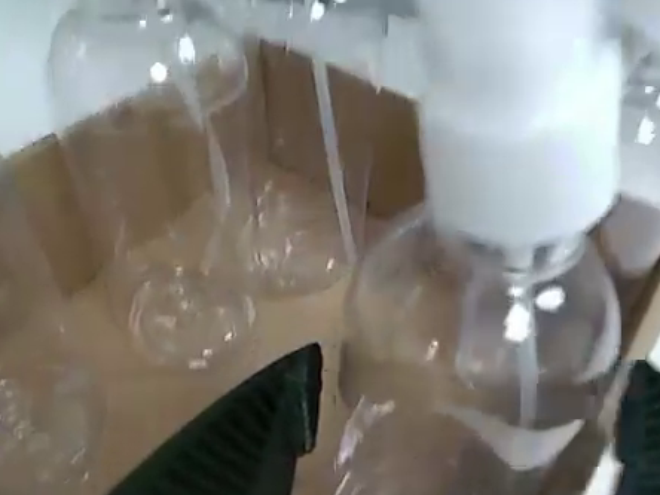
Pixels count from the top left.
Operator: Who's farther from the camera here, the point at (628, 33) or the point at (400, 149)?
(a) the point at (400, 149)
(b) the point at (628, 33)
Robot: a
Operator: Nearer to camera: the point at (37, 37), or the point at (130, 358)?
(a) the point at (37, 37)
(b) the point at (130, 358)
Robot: b
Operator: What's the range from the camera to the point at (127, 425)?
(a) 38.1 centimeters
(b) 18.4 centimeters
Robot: b
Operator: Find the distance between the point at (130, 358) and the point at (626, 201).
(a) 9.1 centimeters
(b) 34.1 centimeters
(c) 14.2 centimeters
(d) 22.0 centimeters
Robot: c
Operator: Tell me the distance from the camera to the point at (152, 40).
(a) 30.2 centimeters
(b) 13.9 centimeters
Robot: b
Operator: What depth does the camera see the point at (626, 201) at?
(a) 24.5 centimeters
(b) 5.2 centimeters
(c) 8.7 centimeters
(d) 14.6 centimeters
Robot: d
